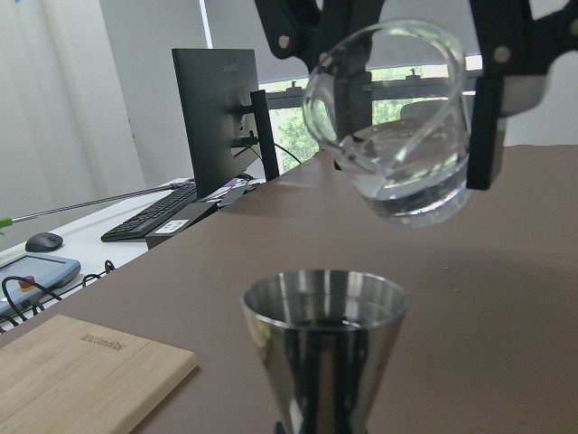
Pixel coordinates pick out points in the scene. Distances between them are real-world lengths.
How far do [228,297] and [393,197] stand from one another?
18.08 inches

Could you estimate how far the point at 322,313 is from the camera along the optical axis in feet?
0.44

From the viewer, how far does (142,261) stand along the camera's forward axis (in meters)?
0.73

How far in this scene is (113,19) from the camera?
2126 mm

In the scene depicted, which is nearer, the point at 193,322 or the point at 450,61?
the point at 450,61

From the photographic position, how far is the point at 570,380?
355 mm

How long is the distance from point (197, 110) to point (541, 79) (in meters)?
0.86

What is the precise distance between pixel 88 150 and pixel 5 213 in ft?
1.92

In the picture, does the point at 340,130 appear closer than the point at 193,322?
Yes

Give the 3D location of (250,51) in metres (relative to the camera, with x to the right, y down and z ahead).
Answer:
(-0.117, -0.503, 1.263)

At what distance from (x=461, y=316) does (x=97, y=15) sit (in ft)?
7.45

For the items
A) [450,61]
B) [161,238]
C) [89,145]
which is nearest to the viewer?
[450,61]

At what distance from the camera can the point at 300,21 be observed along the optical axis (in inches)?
5.93

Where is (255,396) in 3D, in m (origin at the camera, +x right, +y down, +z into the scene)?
(-0.032, 0.164, 0.389)

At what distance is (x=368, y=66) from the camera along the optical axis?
0.436 feet

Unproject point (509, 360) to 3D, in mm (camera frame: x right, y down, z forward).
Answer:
(204, 130, 388)

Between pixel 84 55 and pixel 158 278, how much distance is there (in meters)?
2.01

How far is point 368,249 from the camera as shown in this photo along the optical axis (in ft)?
2.14

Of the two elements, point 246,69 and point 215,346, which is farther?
point 246,69

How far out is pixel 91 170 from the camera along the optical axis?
8.154ft

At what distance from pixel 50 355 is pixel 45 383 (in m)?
0.05

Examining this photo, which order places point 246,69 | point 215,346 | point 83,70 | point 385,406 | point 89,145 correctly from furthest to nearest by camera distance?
point 89,145 → point 83,70 → point 246,69 → point 215,346 → point 385,406

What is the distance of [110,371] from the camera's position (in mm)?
425
